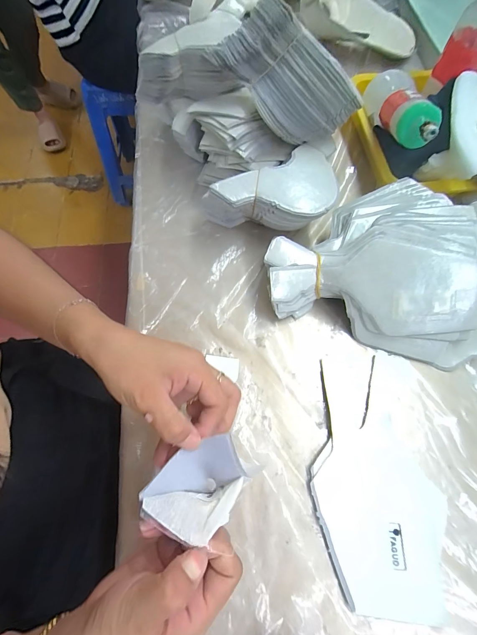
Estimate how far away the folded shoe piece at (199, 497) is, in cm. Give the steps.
Endpoints: (230, 435), (155, 525)
True size ~ 8.5 cm
Apparent size = sqrt((230 - 155)**2 + (525 - 435)**2) = 117 px
Focal length ~ 300 px
Distance = focal length * true size / apparent size = 300 * 8.5 / 117 = 21.8 cm
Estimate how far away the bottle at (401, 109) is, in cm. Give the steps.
Endpoints: (373, 75), (433, 140)
True size ~ 11.9 cm
Apparent size = sqrt((433 - 373)**2 + (140 - 75)**2) = 88 px
Distance = focal length * true size / apparent size = 300 * 11.9 / 88 = 40.6 cm
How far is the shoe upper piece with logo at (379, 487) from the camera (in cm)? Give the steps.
Endpoints: (331, 354), (421, 625)
True size ~ 28.1 cm
Apparent size = sqrt((421 - 331)**2 + (625 - 354)**2) = 286 px
Distance = focal length * true size / apparent size = 300 * 28.1 / 286 = 29.5 cm
